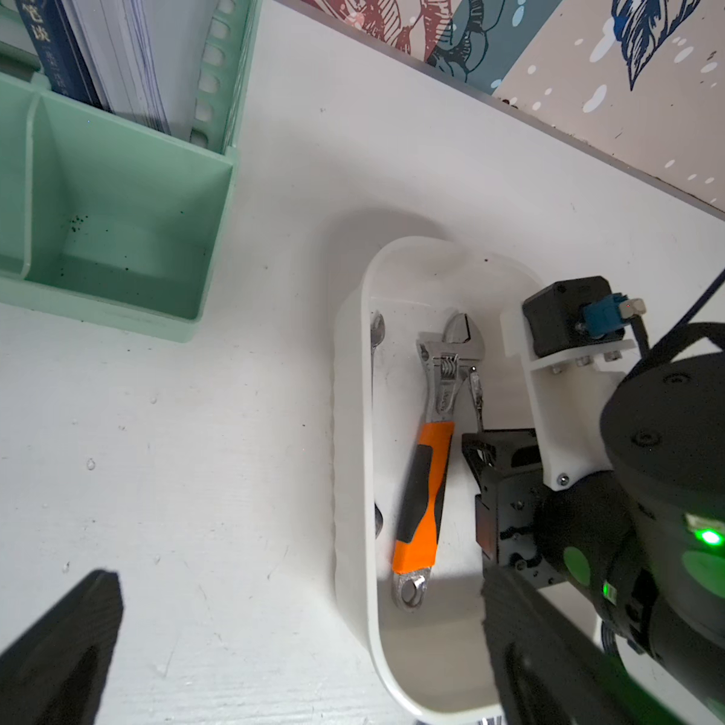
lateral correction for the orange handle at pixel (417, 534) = right
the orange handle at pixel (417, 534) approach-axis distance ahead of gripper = 129 millimeters
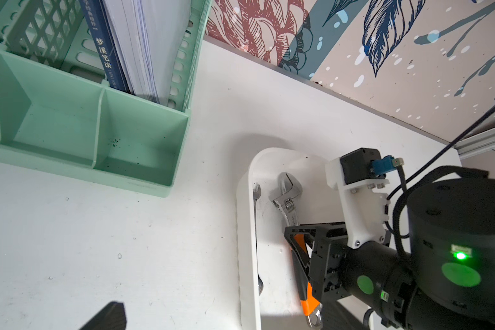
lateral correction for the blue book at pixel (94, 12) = left
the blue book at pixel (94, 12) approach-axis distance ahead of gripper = 122 millimeters
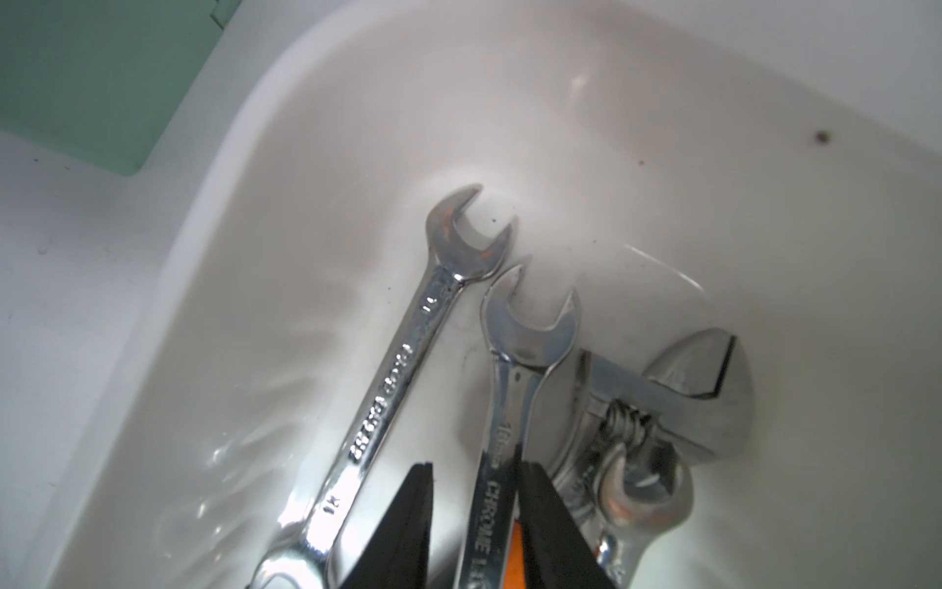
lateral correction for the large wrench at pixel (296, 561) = left
